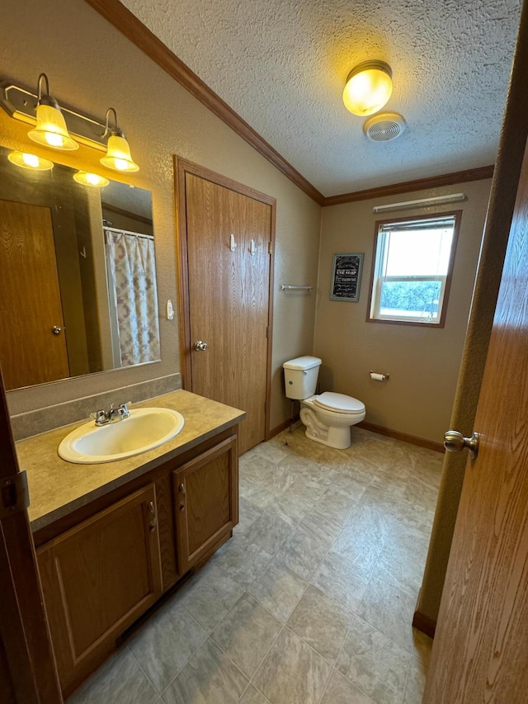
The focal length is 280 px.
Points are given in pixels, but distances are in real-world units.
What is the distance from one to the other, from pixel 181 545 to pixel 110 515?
0.44 m

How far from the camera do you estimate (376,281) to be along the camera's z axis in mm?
2746

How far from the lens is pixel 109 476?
95 cm

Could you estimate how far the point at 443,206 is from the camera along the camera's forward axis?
2346 mm

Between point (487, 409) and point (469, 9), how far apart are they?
1540 mm

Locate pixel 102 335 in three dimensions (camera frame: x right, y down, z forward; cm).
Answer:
(-79, -8, 138)

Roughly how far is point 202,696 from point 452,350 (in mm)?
2636

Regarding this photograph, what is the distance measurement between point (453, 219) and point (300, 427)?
2.33 m

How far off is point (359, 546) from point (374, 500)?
43 centimetres

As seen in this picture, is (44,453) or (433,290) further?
(433,290)

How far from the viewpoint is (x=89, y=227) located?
1275 millimetres

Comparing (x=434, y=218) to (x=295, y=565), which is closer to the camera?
(x=295, y=565)

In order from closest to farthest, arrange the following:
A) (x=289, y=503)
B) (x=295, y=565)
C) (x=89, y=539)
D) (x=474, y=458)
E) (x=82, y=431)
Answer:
(x=474, y=458) < (x=89, y=539) < (x=82, y=431) < (x=295, y=565) < (x=289, y=503)

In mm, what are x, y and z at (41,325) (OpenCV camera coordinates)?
(-924, -110, 1176)

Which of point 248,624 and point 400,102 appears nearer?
point 248,624

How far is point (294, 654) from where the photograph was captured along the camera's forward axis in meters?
1.13

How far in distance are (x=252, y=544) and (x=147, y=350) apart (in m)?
1.25

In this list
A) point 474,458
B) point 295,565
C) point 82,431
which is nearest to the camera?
point 474,458

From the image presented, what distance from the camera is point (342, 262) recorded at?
113 inches

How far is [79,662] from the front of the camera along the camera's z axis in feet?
3.14

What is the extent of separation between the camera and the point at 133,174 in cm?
140

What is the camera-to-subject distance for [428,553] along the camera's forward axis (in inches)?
45.8

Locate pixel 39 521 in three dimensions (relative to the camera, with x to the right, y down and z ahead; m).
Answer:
(-0.61, 0.46, 0.77)
